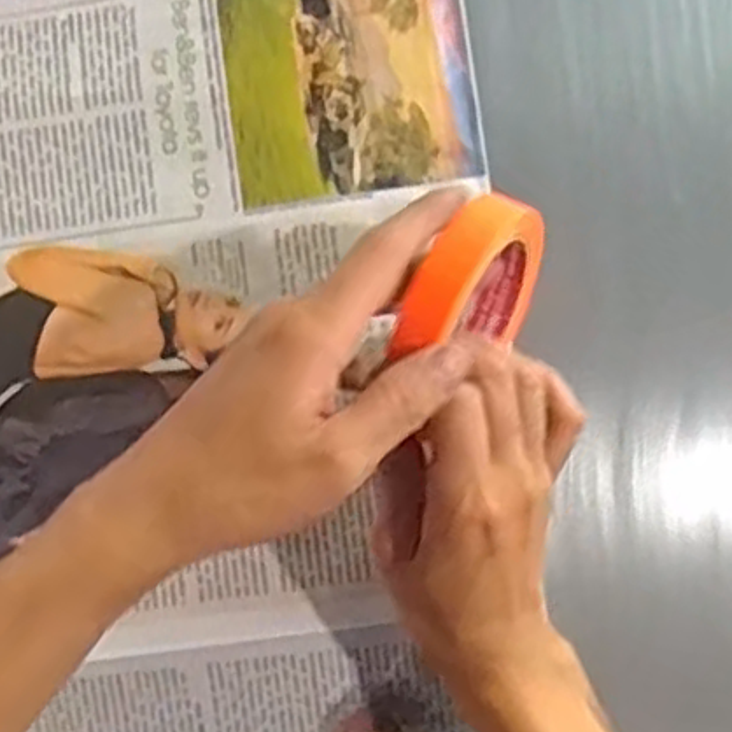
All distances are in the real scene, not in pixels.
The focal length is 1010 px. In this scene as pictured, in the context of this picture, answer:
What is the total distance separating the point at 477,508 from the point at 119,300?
0.667ft

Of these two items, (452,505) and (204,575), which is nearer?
(452,505)

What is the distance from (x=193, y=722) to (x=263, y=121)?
0.277 meters

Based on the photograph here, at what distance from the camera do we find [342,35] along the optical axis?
18.76 inches

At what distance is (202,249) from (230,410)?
0.546 feet

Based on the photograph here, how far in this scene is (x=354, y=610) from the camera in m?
0.445

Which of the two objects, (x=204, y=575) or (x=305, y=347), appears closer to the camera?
(x=305, y=347)

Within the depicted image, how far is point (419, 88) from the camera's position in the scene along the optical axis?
47.1 cm

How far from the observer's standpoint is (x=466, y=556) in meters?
0.372

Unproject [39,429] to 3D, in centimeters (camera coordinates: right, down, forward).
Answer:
(-15.0, 2.9, 46.6)

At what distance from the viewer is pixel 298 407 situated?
32.0cm

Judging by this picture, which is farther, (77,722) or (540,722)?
(77,722)

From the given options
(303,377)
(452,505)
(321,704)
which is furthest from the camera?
(321,704)

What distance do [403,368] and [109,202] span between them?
8.06 inches

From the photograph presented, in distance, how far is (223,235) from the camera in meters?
0.471

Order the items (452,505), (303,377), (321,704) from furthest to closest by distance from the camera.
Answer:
(321,704) → (452,505) → (303,377)

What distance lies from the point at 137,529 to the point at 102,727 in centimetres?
18.5

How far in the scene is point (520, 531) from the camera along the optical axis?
1.262 feet

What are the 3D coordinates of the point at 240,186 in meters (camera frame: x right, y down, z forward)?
(-0.057, -0.082, 0.472)

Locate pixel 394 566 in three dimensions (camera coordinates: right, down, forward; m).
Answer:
(0.011, 0.078, 0.390)

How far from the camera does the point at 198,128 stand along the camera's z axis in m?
0.476

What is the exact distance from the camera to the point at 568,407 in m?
0.410

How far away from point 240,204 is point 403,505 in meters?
0.168
